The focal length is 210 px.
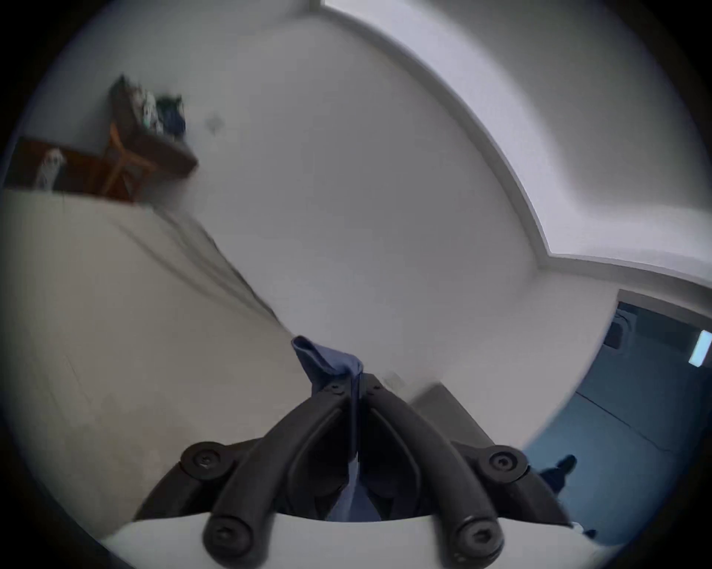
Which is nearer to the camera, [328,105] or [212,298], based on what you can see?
[212,298]

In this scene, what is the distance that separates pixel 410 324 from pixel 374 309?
270mm

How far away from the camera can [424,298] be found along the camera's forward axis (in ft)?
4.329

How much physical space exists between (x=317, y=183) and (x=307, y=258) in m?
0.451

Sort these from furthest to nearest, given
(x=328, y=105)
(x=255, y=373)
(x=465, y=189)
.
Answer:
(x=465, y=189), (x=328, y=105), (x=255, y=373)

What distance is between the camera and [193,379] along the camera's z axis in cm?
43.5

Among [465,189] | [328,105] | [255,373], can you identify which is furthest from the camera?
[465,189]

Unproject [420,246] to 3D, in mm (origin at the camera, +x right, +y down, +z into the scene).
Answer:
(402, -240, 1265)

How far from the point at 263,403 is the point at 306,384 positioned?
14.05 inches

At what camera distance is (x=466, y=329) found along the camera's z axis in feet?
4.600

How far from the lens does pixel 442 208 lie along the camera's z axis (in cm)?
124.2

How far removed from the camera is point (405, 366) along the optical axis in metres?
1.382

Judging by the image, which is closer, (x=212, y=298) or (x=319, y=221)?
(x=212, y=298)

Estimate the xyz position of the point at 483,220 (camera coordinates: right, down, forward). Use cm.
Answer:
(91.3, -46.5, 129.1)

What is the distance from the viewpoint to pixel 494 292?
1389 millimetres

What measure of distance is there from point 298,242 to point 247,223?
0.341m

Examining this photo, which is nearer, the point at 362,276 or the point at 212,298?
the point at 212,298

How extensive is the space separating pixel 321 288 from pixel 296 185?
0.633 m

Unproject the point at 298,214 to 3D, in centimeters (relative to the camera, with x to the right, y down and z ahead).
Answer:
(-33.4, -41.1, 114.8)

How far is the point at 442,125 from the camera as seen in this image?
1143mm

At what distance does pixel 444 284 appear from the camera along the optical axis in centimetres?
132.3

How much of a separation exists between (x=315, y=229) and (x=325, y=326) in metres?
0.588

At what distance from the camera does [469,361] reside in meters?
1.389
